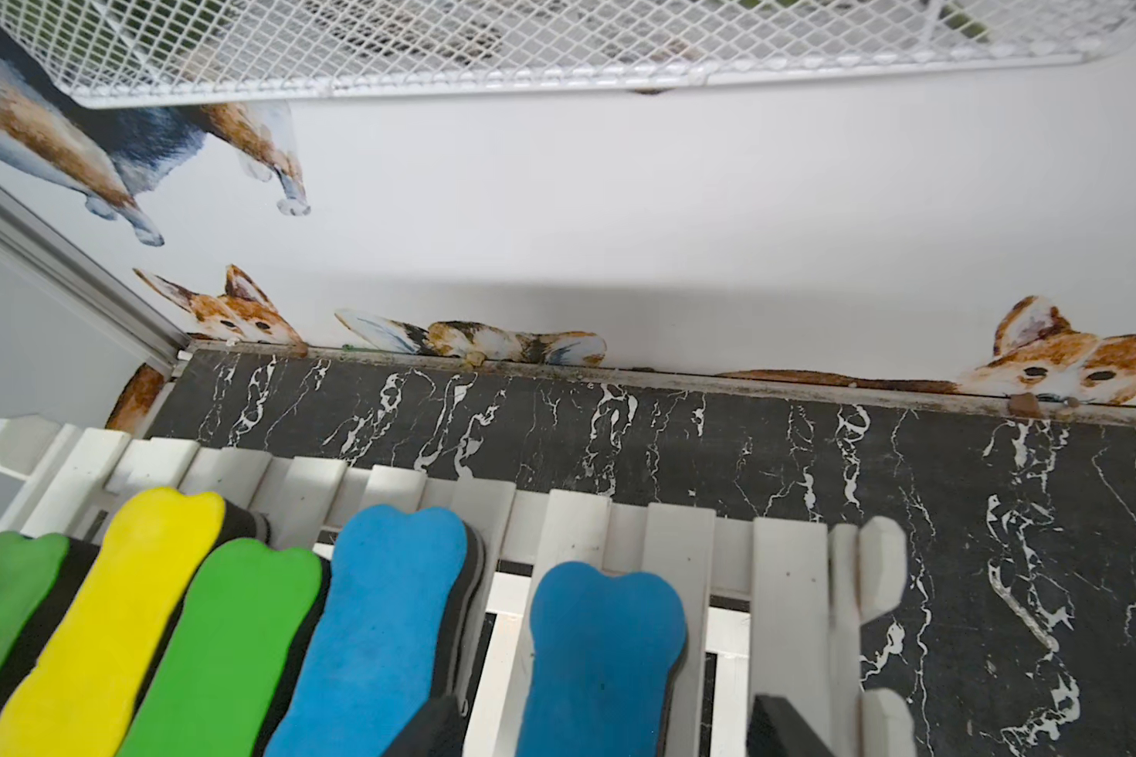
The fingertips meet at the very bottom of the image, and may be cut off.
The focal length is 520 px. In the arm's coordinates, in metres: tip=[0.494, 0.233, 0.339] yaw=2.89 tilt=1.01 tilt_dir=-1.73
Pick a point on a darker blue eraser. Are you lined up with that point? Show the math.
Darker blue eraser: at (593, 704)
Spot straight below the gripper: (644, 734)
Gap right in the image ~ -0.012 m
Gap up in the image ~ 0.006 m
Image right, in the arm's axes = (cos(yaw), sin(yaw)) = (cos(2.89), sin(2.89)) = (-0.969, 0.249)
Image up, in the arm's axes = (-sin(yaw), cos(yaw)) = (-0.249, -0.969)
Move = gap right * image right + gap up * image up = -0.012 * (-0.969, 0.249) + 0.006 * (-0.249, -0.969) = (0.010, -0.009) m
Target = tip + move = (0.494, 0.233) + (0.010, -0.009) = (0.504, 0.224) m
Length of the move = sqrt(0.010**2 + (-0.009)**2) = 0.013 m
Lined up (within 0.02 m)? 0.013 < 0.02, so yes
